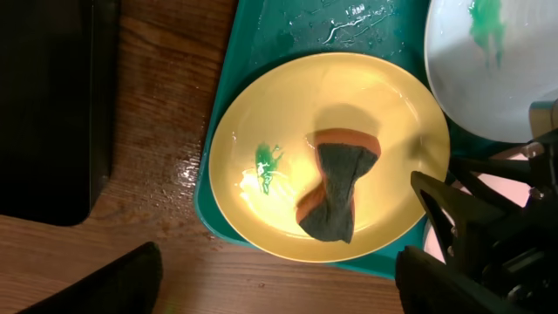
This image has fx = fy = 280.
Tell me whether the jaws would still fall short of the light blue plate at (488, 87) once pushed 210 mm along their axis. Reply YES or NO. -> NO
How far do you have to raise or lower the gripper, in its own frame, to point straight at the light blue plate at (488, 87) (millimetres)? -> 26 mm up
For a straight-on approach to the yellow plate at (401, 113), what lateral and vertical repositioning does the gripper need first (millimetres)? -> 95 mm to the right; 7 mm up
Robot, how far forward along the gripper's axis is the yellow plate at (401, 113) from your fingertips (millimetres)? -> 141 mm
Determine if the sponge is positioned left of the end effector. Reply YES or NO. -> NO
